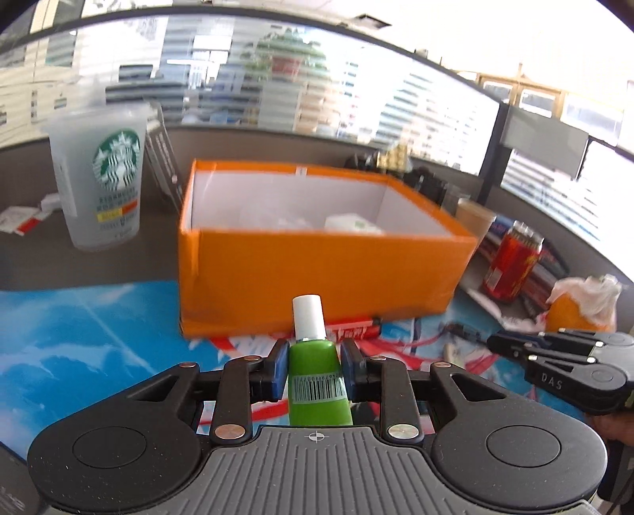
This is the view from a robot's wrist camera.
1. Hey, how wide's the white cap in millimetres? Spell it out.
fourteen millimetres
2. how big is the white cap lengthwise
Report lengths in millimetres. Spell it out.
twenty-two millimetres
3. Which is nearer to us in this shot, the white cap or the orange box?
the white cap
